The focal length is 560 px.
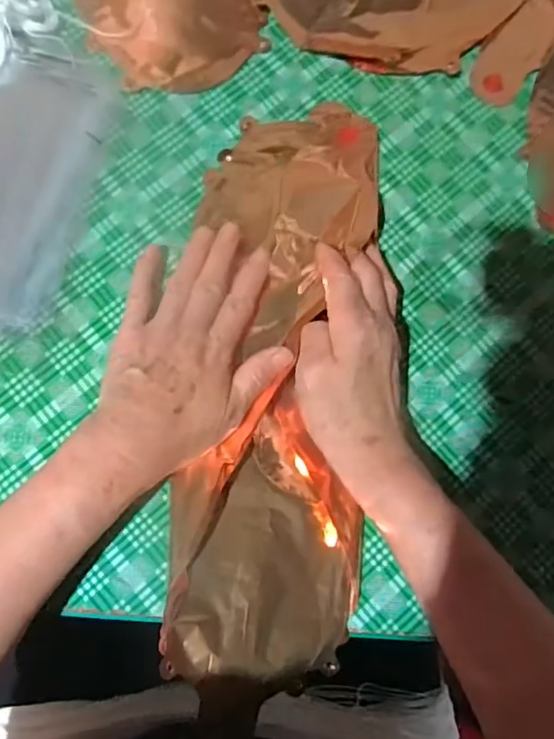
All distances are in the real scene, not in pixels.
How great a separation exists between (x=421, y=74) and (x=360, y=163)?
10.2 centimetres

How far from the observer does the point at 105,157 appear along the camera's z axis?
419 mm

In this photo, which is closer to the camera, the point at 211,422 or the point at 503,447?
the point at 211,422

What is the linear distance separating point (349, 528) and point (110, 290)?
0.767 ft

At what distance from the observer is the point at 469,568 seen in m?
0.324

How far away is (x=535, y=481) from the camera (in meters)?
0.421

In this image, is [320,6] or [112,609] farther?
[320,6]

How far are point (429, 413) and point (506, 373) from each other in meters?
0.068

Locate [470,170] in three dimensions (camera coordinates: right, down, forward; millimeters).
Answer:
(143, -145, 474)

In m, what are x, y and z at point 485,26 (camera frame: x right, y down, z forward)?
(0.156, -0.260, 0.501)

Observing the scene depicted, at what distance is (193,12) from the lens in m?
0.463

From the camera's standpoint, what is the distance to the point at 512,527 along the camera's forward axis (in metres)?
0.408

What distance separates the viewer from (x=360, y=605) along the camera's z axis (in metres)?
0.368

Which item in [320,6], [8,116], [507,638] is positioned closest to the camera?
[507,638]

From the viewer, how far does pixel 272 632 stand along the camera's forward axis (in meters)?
0.352

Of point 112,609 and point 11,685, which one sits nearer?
point 112,609

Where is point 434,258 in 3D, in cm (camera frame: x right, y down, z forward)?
(11.3, -7.7, 44.9)

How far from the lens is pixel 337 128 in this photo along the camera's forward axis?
0.447 metres

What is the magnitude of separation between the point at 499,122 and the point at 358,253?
182 millimetres

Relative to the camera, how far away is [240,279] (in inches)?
15.66

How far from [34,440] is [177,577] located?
0.133 metres

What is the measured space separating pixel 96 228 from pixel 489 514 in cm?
34.7

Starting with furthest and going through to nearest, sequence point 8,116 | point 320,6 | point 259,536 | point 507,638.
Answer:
point 320,6 > point 8,116 > point 259,536 > point 507,638
